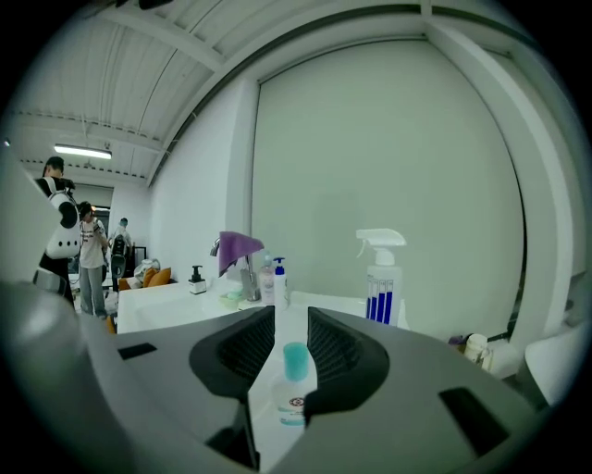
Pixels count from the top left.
Depth estimate for the spot at (243, 212), please. Use millimetres. No need to be exact.
=> 839 mm
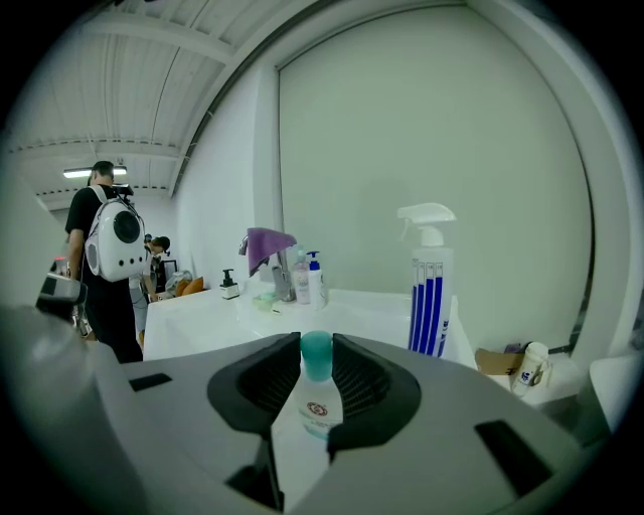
Depth estimate for the teal cap at (317, 356), please. Use millimetres. No need to be exact.
=> 101 mm
